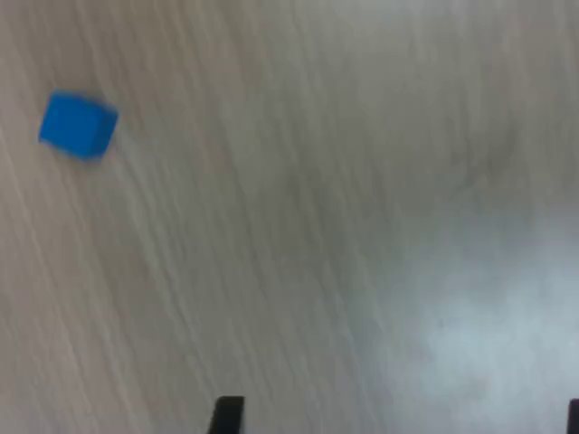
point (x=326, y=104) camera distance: 286 mm
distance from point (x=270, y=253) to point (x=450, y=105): 122 mm
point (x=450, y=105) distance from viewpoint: 284 mm
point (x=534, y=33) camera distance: 275 mm
